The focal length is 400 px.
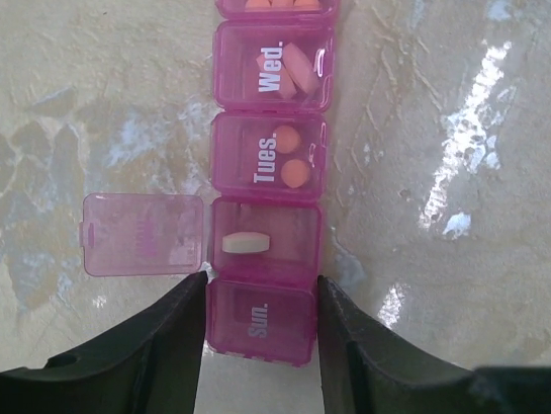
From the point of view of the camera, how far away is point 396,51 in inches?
5.62

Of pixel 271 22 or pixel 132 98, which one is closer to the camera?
pixel 271 22

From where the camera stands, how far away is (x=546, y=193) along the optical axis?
0.461 ft

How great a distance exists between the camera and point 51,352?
17.7cm

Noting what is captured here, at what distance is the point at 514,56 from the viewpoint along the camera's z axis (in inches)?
5.41

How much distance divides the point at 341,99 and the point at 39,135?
12.5 centimetres

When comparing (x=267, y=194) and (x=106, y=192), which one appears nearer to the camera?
(x=267, y=194)

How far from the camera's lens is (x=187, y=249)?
0.509 feet

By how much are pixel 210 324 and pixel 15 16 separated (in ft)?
0.479

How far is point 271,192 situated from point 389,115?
0.176ft

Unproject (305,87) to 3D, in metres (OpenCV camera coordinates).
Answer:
(0.010, -0.038, 0.128)

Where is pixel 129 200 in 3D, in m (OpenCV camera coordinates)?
(-0.059, -0.002, 0.160)

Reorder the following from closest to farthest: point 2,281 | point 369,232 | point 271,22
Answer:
1. point 271,22
2. point 369,232
3. point 2,281

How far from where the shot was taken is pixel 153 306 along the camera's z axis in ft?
0.352

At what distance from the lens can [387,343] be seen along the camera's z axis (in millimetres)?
82

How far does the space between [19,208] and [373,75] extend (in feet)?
0.514

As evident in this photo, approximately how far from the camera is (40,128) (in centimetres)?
16.6

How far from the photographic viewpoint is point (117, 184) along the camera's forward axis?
0.536ft

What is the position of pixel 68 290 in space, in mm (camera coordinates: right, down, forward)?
(-90, 36, 172)

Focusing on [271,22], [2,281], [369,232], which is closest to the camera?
[271,22]

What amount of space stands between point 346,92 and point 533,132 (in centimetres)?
6.9

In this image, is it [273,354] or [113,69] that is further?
[113,69]

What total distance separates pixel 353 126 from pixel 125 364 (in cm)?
11.2
